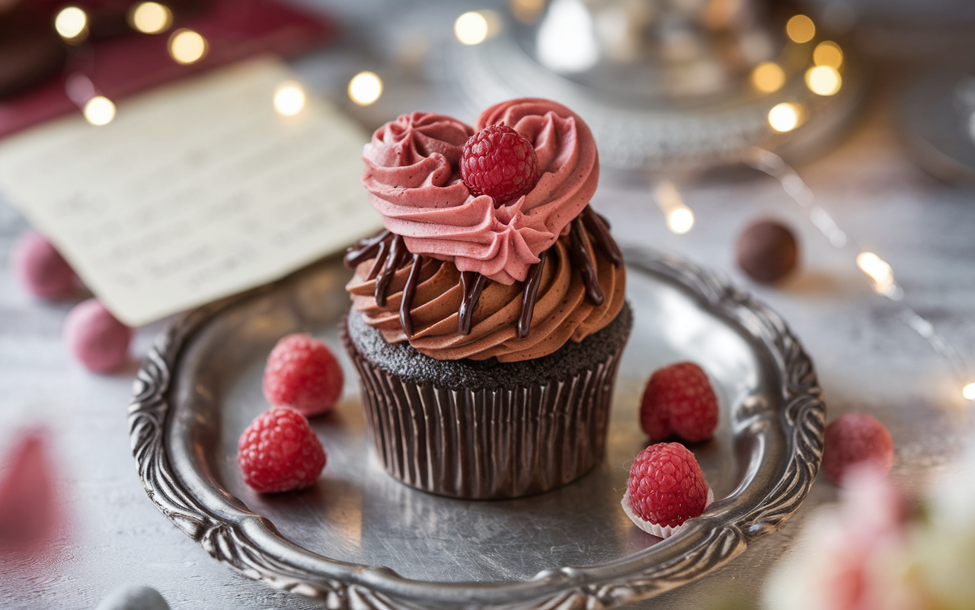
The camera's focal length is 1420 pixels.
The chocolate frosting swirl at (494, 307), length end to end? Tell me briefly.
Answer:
Roughly 6.7 cm.
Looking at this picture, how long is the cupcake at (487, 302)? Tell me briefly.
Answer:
My estimate is 9.8 cm.
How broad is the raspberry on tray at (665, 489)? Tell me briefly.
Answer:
My estimate is 2.1 cm.
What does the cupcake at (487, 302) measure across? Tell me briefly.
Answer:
6.8 cm or so.
